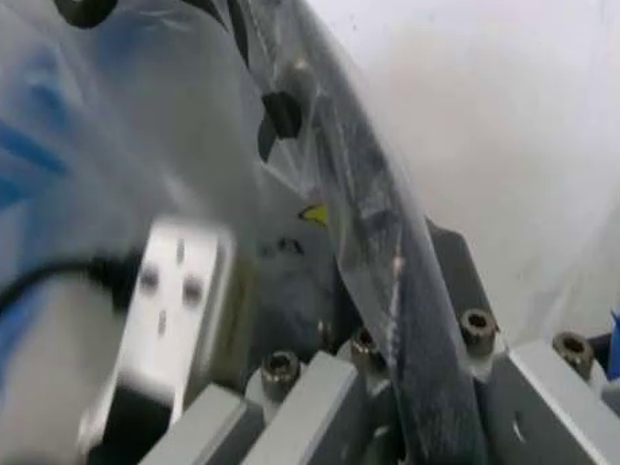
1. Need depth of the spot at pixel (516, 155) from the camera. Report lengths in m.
Relative to the camera, the spot at pixel (516, 155) sits at a depth of 0.403 m.
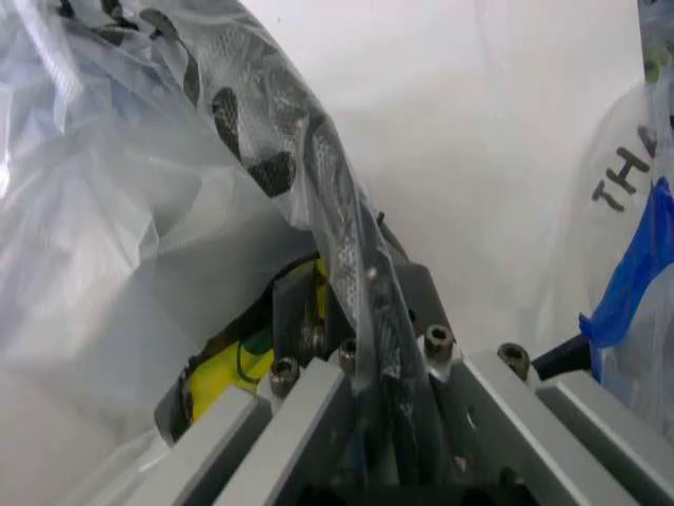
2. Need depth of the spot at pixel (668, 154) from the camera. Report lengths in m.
Relative to the camera, the spot at pixel (668, 154) sits at a depth of 0.278 m.
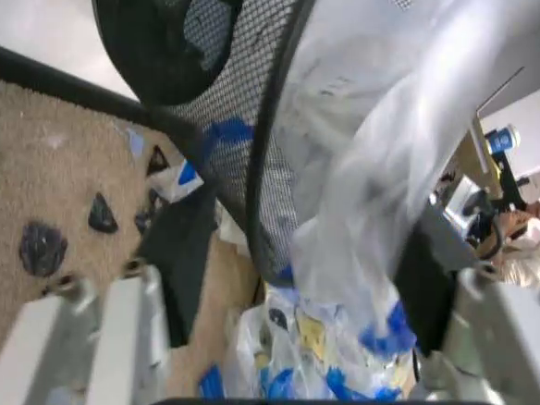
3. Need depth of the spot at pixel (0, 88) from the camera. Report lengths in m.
Relative to the camera, the spot at pixel (0, 88) sits at a depth of 0.423 m.
